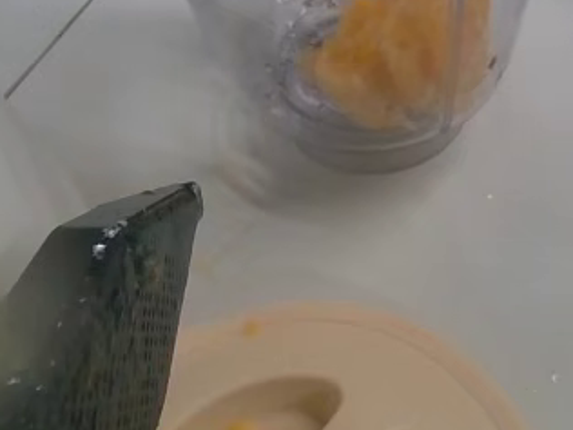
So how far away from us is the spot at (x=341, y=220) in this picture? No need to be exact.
The estimated depth of the spot at (x=341, y=220) from the camera is 10 in.

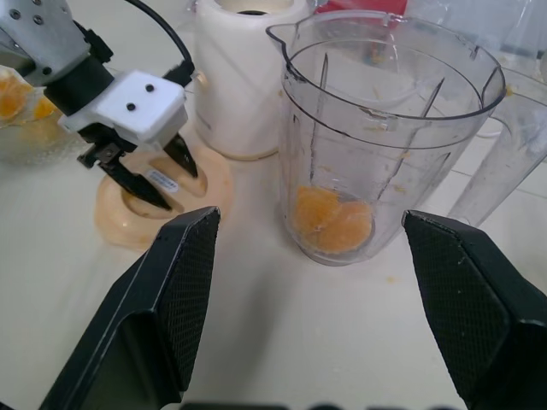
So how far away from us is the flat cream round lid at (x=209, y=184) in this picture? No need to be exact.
The estimated depth of the flat cream round lid at (x=209, y=184) from the camera is 14 in.

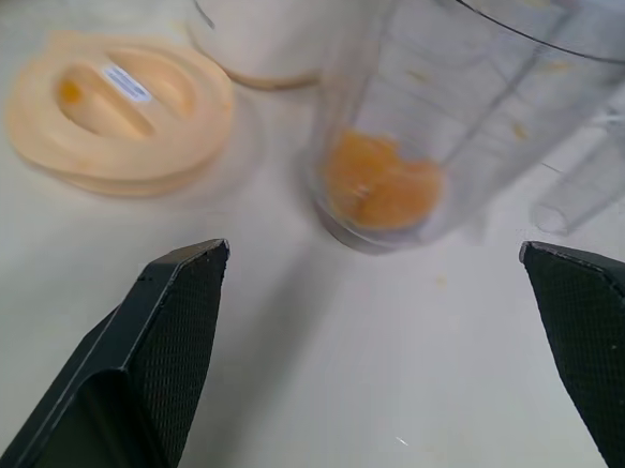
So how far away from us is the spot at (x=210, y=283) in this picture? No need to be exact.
The estimated depth of the spot at (x=210, y=283) from the camera is 4 in.

